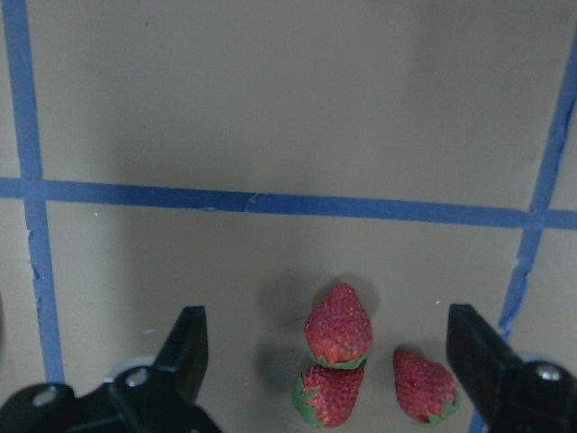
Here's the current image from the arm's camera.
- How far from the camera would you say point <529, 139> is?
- 19.3 centimetres.
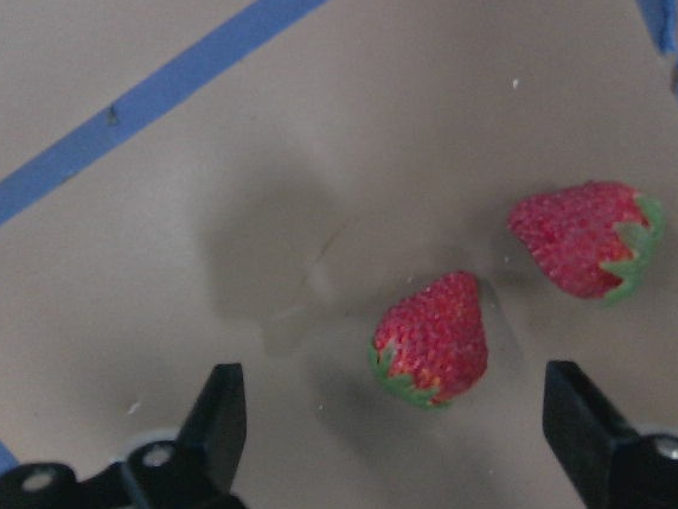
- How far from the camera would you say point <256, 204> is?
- 15.8 centimetres.
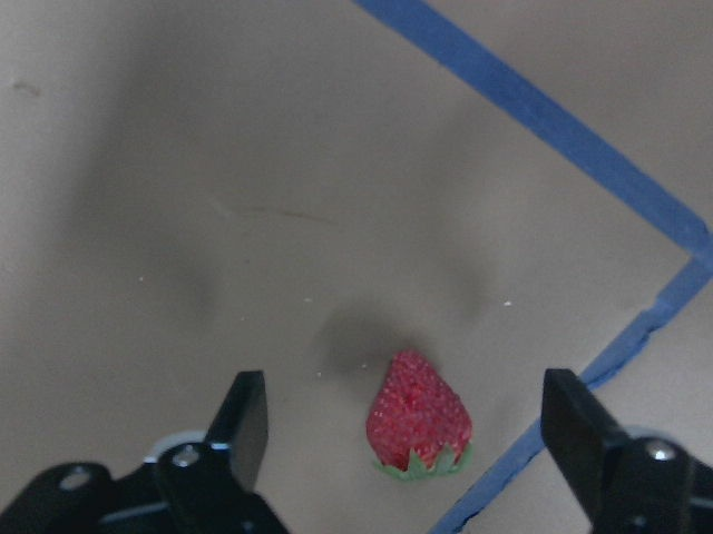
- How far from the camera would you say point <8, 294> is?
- 16.2 centimetres.
